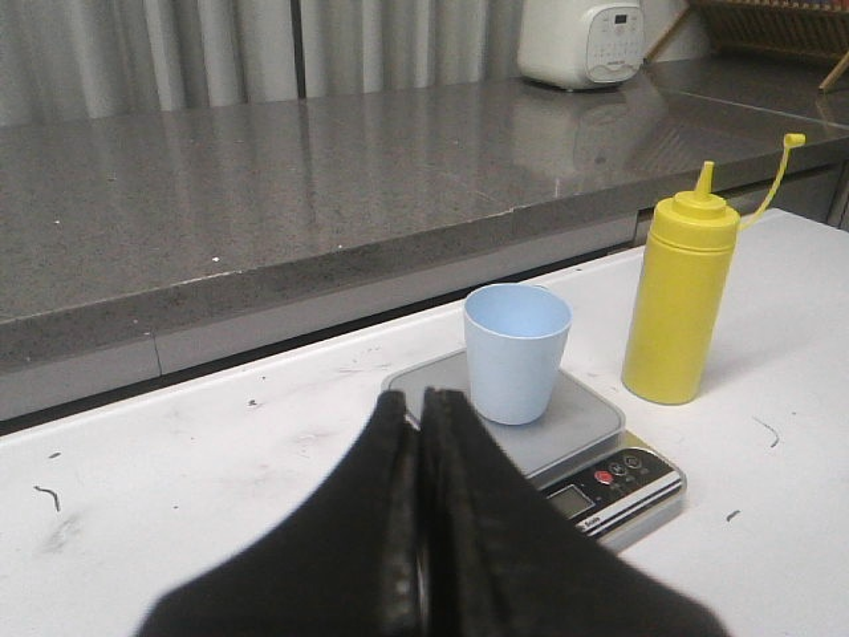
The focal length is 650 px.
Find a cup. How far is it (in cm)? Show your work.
Location: (518, 324)
Endpoints: (518, 284), (518, 424)
Size in pixels = 424 - 284 = 140 px
True size ≈ 10.1 cm
Depth = focal length · true size / size in pixels = 650 · 10.1 / 140 = 46.9 cm
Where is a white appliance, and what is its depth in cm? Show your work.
Location: (576, 43)
Endpoints: (519, 44), (642, 44)
Size in pixels = 642 - 519 = 123 px
True size ≈ 23.4 cm
Depth = focal length · true size / size in pixels = 650 · 23.4 / 123 = 123.7 cm
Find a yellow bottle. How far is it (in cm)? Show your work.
Location: (691, 242)
Endpoints: (651, 399), (711, 162)
Size in pixels = √((711 - 651)² + (399 - 162)²) = 244 px
True size ≈ 20.2 cm
Depth = focal length · true size / size in pixels = 650 · 20.2 / 244 = 53.8 cm
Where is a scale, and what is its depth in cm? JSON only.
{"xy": [597, 471], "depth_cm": 45.7}
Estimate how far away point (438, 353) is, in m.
0.624
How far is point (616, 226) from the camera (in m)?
0.821
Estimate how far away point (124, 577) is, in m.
0.401
